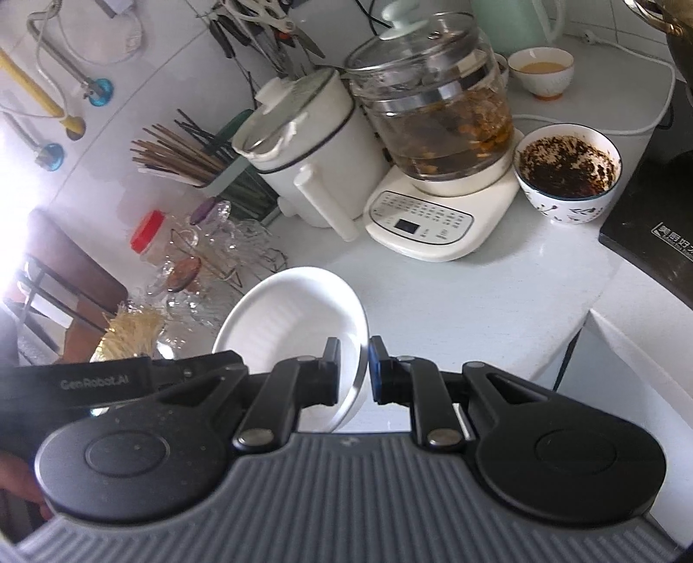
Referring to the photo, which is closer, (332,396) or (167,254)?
(332,396)

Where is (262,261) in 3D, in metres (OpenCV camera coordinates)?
(-0.130, -0.011, 0.453)

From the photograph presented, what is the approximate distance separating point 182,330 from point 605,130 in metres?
0.763

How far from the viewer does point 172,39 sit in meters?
0.390

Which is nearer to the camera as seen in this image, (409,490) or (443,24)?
(409,490)

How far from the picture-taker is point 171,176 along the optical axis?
1.473 ft

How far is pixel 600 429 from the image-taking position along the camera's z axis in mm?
47

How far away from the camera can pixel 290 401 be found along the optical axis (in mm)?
72

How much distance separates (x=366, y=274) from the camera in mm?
387

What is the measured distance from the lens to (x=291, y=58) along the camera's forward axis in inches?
17.18

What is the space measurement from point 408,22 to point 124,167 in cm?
53.8

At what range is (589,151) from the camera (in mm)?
263

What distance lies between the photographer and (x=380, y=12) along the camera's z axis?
1.723 ft

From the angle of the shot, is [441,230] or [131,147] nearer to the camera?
[441,230]

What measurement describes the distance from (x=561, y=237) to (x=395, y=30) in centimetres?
26.7

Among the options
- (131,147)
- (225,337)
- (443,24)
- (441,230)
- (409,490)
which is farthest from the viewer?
(131,147)

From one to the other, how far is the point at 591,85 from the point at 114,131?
838 mm

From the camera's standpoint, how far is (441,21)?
0.734ft

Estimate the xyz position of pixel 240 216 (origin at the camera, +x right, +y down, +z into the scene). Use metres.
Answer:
(-0.198, -0.092, 0.540)

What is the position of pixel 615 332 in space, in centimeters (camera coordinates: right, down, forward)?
(23.1, 5.6, 20.6)

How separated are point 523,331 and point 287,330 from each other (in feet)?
0.669

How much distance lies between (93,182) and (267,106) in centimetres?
39.5

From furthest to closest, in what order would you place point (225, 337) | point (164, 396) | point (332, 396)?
1. point (225, 337)
2. point (332, 396)
3. point (164, 396)
